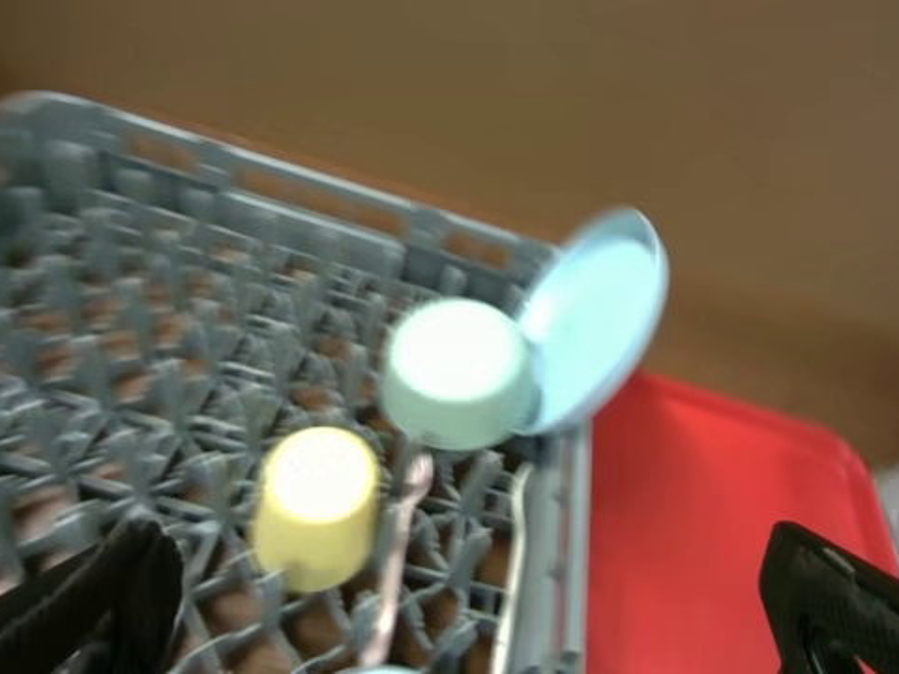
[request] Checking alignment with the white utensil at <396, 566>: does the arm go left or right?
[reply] left
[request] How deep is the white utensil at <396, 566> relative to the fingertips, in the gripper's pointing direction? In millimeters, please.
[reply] 209
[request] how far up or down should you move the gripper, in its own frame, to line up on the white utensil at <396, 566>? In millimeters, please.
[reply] down by 224
